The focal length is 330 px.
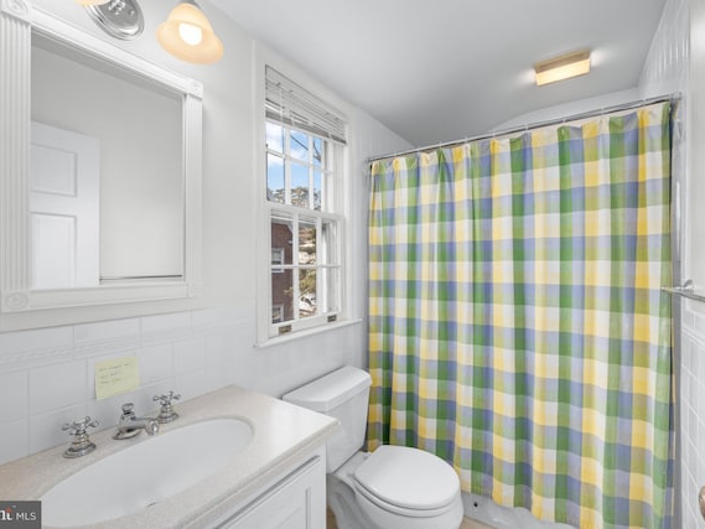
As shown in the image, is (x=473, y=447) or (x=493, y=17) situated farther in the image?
(x=473, y=447)

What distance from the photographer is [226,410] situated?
43.6 inches

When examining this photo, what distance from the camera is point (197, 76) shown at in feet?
4.07

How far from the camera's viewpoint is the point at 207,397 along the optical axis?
1.22m

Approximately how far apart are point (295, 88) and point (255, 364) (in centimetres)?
135

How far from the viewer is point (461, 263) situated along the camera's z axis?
1775 mm

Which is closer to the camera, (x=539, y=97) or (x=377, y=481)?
(x=377, y=481)

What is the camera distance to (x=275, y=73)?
5.15 ft

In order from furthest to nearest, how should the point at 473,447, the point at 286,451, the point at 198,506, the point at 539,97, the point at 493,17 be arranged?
the point at 539,97 → the point at 473,447 → the point at 493,17 → the point at 286,451 → the point at 198,506

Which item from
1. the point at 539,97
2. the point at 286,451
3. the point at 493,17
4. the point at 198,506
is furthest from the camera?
the point at 539,97

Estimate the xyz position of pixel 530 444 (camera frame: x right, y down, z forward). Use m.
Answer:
(0.87, 0.88, 1.63)

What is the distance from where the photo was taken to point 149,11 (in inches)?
43.4

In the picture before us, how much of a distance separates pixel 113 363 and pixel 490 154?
1809 millimetres

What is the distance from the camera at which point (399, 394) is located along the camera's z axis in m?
1.98

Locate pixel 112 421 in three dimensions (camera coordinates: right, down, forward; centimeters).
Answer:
(-73, 48, 101)

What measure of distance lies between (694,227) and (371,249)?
145 centimetres

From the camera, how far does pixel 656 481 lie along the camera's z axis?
1.30 meters

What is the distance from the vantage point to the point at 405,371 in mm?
1976

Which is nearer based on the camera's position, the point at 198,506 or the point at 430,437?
the point at 198,506

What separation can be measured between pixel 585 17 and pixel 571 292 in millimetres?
1149

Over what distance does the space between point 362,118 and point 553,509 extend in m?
2.31

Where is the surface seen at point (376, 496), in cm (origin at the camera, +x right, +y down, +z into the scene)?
(10, 94, 136)

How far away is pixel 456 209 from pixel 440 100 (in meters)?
0.76
